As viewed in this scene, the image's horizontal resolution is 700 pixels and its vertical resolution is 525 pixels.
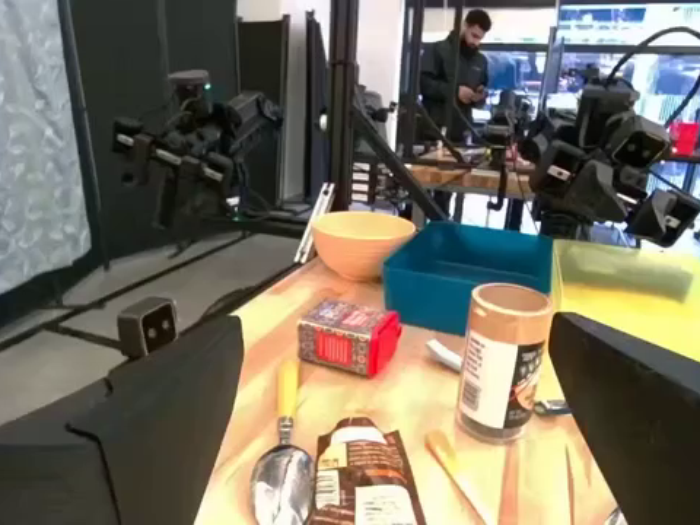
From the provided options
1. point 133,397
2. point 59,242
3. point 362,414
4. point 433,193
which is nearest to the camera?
point 133,397

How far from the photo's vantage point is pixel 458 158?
6.101 ft

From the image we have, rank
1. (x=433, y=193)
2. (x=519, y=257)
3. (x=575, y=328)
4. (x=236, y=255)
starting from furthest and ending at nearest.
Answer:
1. (x=236, y=255)
2. (x=433, y=193)
3. (x=519, y=257)
4. (x=575, y=328)

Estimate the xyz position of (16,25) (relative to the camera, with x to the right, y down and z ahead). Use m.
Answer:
(-1.499, -1.066, 2.148)

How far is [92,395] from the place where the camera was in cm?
6.9

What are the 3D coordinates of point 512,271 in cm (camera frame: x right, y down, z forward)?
(25.1, 1.4, 72.4)

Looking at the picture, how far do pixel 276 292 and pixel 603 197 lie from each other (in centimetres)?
40.1

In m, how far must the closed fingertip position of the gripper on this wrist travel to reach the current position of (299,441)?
0.277

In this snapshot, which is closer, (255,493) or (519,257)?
(255,493)

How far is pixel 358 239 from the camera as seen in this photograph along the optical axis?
24.26 inches

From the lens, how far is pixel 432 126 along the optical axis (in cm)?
198.5

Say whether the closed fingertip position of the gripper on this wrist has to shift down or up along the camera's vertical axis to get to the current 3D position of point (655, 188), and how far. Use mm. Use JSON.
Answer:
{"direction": "up", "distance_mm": 101}

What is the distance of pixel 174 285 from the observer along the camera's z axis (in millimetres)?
2873

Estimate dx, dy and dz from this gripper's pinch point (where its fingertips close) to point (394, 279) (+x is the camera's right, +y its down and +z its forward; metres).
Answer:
(0.036, 0.001, 0.423)

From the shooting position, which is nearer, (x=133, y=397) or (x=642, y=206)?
(x=133, y=397)

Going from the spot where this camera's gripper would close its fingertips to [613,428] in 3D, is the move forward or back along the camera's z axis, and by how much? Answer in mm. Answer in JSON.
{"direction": "back", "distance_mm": 21}

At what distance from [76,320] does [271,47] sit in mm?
2692

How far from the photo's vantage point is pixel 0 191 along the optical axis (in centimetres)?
209.5

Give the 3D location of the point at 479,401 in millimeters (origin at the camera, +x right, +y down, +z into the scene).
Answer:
(96, 104, 352)

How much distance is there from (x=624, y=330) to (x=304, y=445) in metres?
0.316

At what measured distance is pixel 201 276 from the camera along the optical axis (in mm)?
3019

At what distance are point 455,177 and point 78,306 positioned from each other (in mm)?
2038

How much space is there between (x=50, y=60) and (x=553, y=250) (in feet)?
8.727

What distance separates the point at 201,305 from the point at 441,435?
243.4 centimetres

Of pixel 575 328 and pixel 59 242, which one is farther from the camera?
pixel 59 242

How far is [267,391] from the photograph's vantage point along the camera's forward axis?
0.414 meters

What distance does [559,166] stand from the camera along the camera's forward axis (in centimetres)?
52.3
